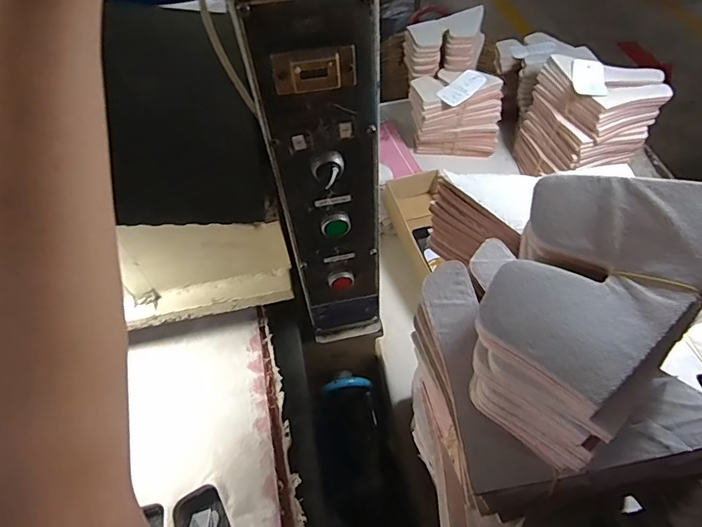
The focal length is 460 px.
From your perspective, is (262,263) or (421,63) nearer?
(262,263)

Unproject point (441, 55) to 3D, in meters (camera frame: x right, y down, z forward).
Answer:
(0.184, -0.422, 0.933)

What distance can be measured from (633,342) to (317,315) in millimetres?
474

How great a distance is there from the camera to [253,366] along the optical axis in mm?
598

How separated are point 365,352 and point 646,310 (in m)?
0.58

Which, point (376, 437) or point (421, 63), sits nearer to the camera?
point (376, 437)

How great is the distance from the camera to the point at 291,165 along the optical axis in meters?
0.41

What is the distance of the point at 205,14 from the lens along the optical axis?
37.4cm

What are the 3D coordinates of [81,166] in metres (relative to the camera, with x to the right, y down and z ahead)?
(-0.110, -0.040, 0.196)

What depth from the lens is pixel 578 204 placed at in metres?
0.25

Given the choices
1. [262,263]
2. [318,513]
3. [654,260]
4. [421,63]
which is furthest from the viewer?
[421,63]

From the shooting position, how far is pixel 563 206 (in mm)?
247

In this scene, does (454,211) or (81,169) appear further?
(454,211)

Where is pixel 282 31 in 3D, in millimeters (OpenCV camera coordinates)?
(-47, -158, 319)

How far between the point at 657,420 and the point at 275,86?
1.102 feet

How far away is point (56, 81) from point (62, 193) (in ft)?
0.14

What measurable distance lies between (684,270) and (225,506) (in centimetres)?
48.6

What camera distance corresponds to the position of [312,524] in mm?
508

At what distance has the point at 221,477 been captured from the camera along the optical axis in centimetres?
51.9

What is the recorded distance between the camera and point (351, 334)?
68.3 cm

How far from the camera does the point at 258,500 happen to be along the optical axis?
50.8cm

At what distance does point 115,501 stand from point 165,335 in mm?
435

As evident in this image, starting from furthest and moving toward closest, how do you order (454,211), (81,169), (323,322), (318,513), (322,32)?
(323,322), (318,513), (454,211), (322,32), (81,169)
